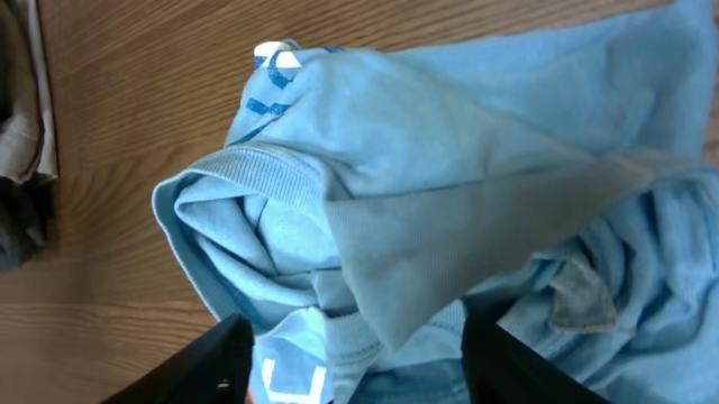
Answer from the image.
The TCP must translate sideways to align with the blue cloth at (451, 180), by 36 mm right.
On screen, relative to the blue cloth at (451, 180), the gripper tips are lower.
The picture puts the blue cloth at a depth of 141 mm.
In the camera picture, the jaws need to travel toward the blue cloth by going up.
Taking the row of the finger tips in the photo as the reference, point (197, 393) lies below it.
